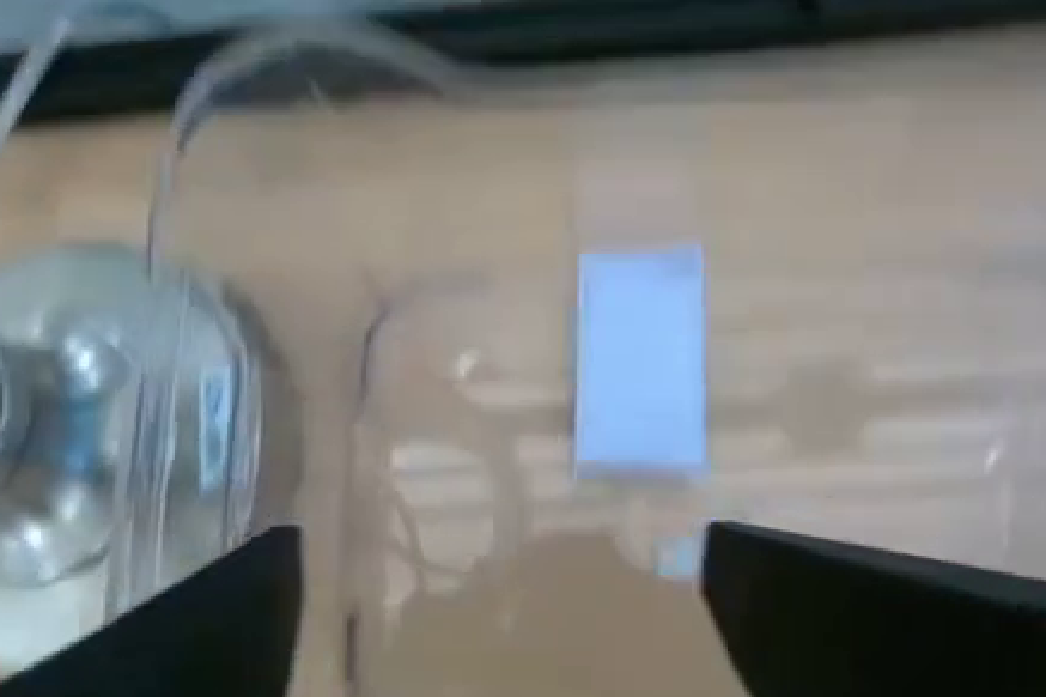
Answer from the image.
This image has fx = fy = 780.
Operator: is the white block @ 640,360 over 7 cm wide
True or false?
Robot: False
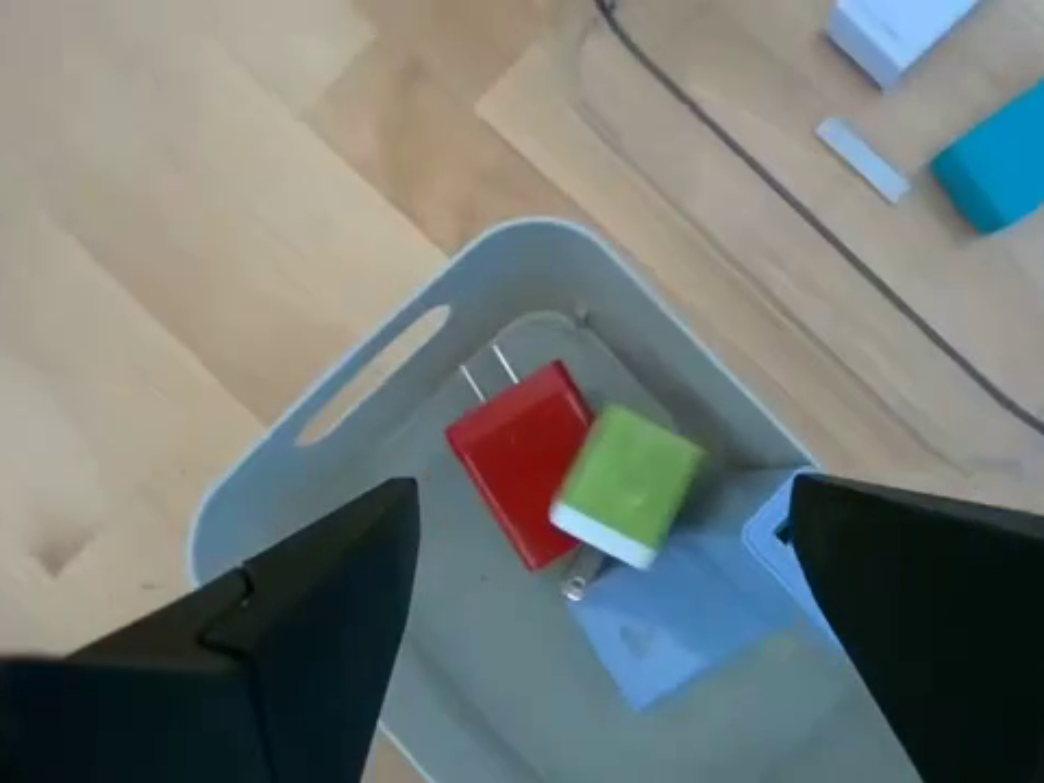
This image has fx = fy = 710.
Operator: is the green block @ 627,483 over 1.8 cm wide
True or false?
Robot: True
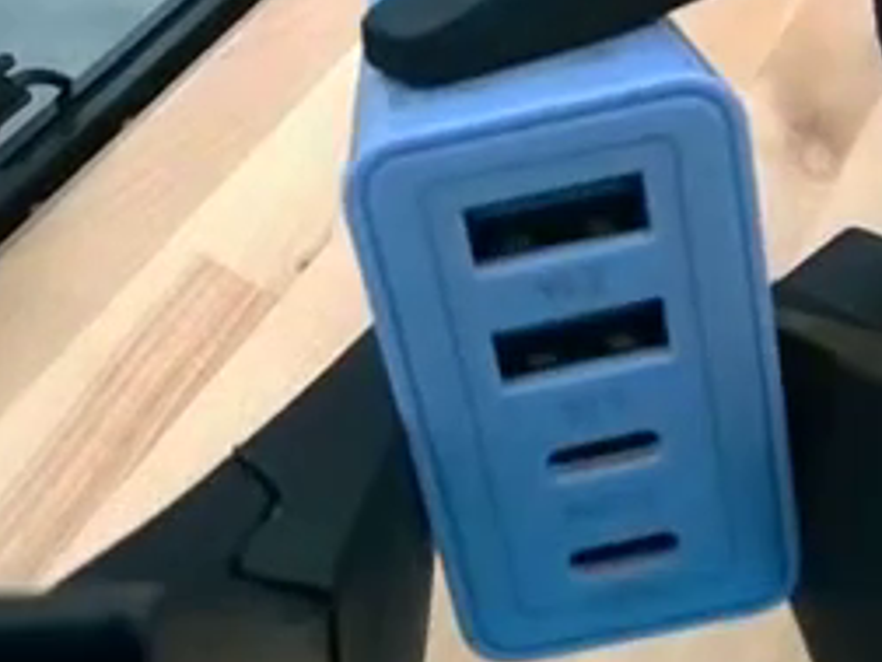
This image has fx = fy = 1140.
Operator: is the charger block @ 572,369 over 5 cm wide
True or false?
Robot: False
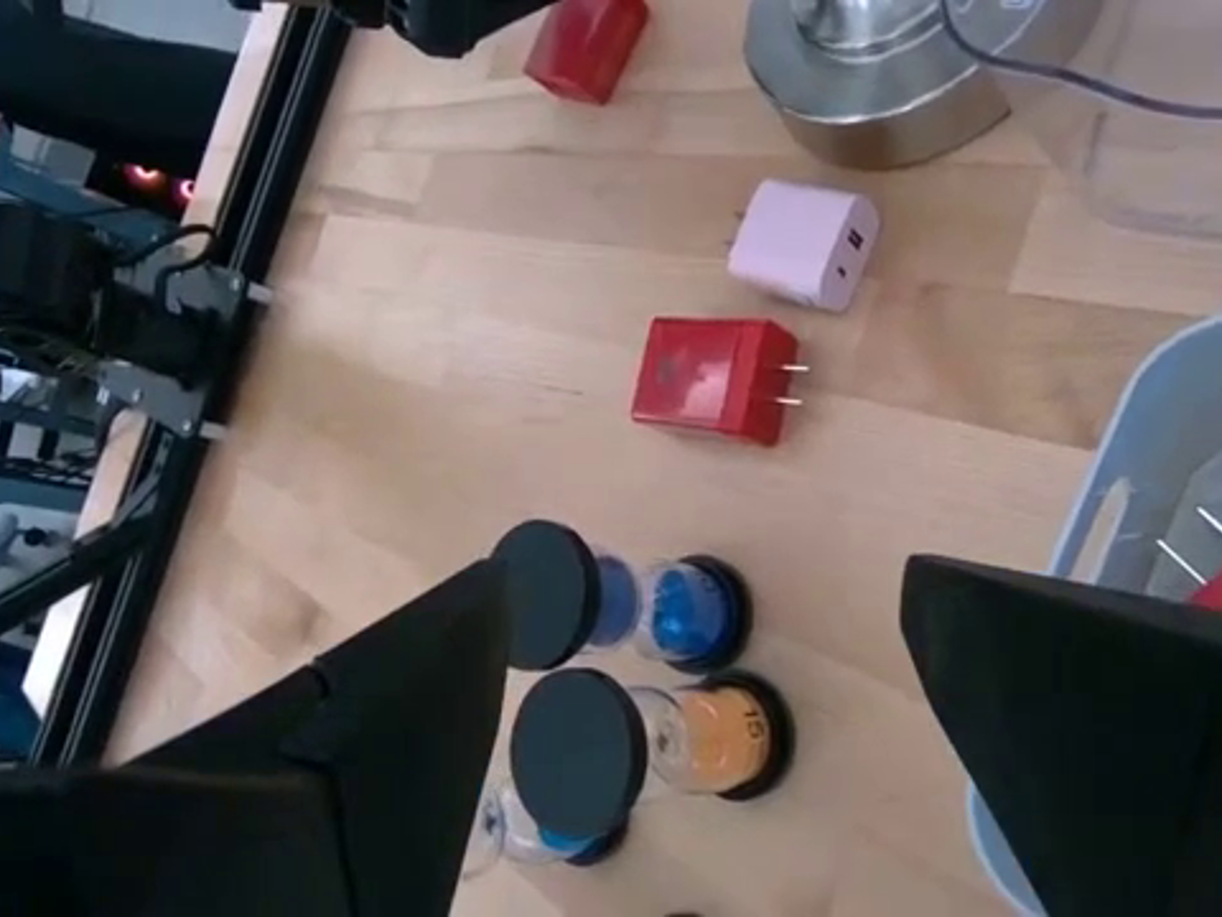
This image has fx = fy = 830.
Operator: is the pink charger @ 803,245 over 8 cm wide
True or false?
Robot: False
